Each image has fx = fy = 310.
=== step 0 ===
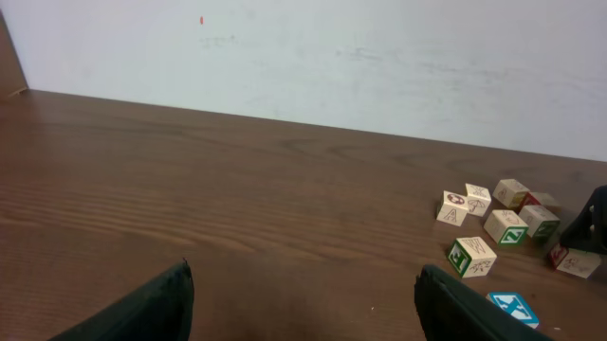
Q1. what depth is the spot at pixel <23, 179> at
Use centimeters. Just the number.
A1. 37.5

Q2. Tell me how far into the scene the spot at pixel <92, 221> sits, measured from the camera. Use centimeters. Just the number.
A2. 32.9

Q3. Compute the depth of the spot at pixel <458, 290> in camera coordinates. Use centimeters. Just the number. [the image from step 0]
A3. 7.5

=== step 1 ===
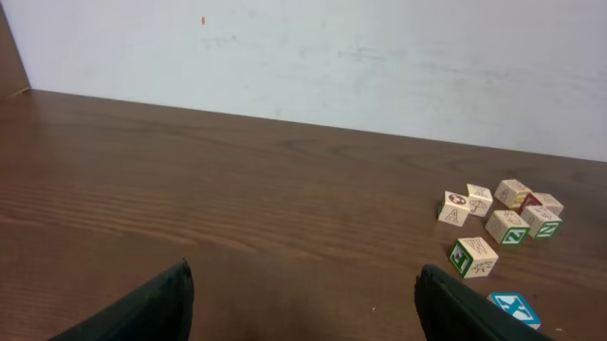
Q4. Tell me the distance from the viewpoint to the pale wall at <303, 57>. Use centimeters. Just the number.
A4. 55.0

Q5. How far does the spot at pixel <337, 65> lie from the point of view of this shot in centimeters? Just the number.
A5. 55.4

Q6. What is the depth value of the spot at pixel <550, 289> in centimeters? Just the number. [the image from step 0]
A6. 32.1

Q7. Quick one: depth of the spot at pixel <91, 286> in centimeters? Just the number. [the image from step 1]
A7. 26.4

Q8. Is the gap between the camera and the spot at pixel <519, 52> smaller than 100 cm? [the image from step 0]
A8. yes

